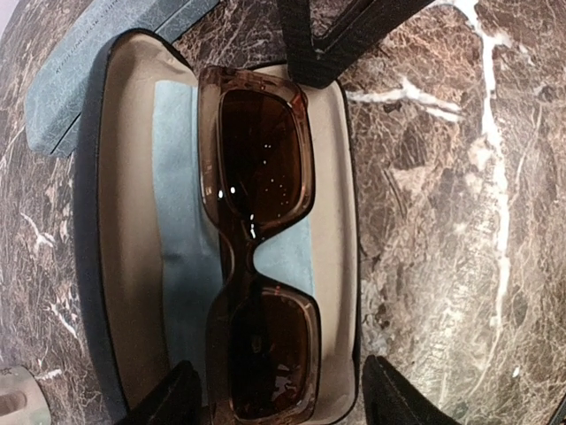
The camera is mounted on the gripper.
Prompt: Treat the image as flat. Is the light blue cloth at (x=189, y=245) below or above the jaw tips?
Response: In the image, the light blue cloth at (x=189, y=245) is above the jaw tips.

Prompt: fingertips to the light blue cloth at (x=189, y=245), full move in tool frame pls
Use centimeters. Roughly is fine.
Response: You'd move 3 cm to the left, 4 cm up and 2 cm forward.

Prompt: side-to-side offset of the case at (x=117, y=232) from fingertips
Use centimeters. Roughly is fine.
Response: Estimate: 5 cm to the left.

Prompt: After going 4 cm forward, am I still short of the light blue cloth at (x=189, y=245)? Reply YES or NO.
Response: NO.

